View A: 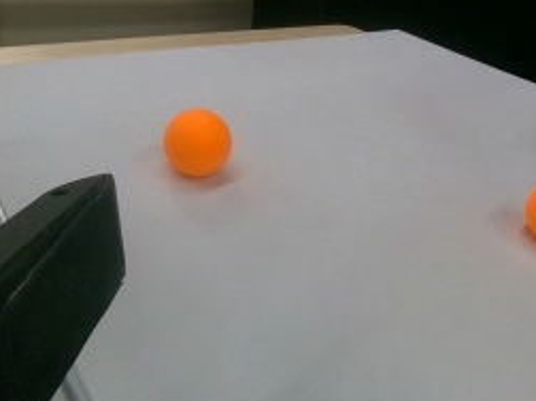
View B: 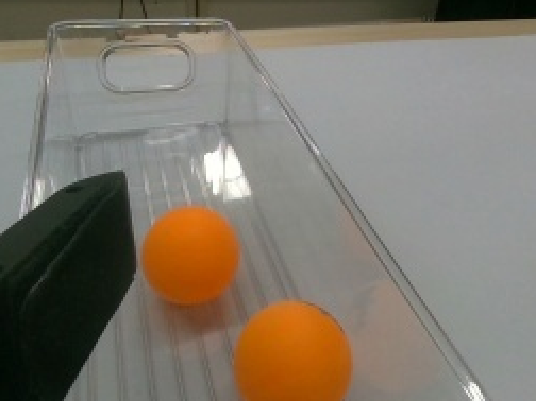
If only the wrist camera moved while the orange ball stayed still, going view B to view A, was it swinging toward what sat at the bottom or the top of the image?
the bottom
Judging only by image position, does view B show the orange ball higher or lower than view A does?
lower
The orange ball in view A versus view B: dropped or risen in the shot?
risen
